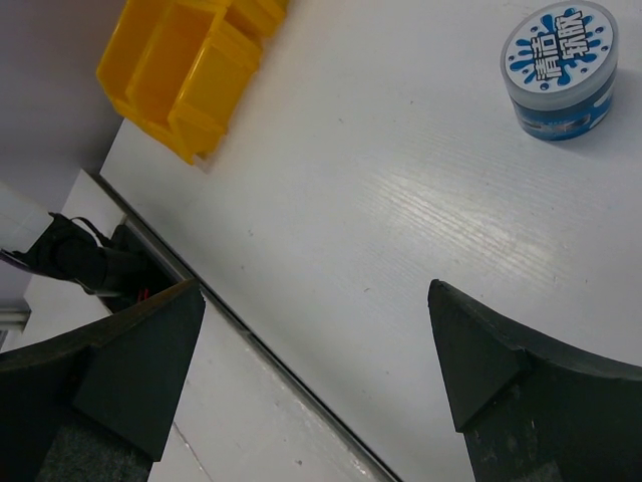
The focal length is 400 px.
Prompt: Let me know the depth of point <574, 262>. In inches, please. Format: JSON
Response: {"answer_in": 10.8}

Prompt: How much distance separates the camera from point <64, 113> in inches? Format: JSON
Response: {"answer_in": 25.4}

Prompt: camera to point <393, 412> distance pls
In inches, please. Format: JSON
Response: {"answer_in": 12.7}

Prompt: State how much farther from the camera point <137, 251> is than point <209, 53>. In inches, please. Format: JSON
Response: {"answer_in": 4.0}

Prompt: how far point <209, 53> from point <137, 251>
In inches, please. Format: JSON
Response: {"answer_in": 11.0}

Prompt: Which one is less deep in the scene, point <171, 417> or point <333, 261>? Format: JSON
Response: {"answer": "point <171, 417>"}

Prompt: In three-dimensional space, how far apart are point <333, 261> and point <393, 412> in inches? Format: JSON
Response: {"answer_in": 5.6}

